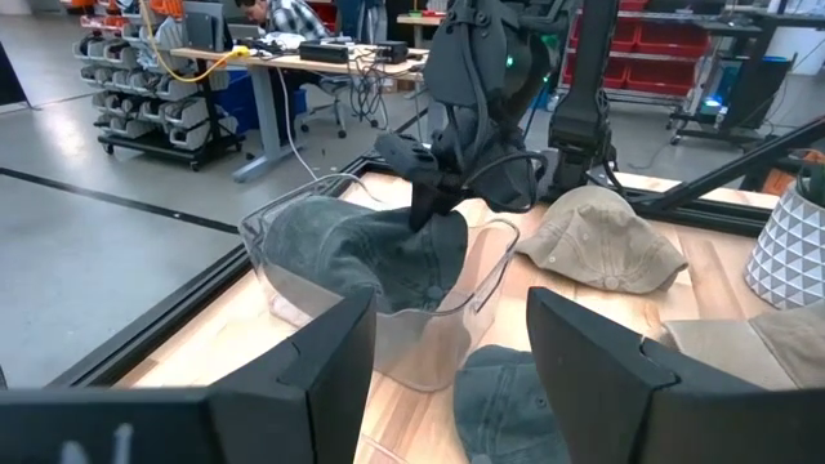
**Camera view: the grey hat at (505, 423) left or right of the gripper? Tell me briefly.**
Right.

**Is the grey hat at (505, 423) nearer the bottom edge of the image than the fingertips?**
Yes.

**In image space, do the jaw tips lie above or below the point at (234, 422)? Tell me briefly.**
In the picture, the jaw tips are above the point at (234, 422).

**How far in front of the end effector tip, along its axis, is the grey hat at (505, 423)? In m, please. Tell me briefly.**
Roughly 0.159m ahead of the tips.

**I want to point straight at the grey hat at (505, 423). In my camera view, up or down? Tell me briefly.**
Should be down.

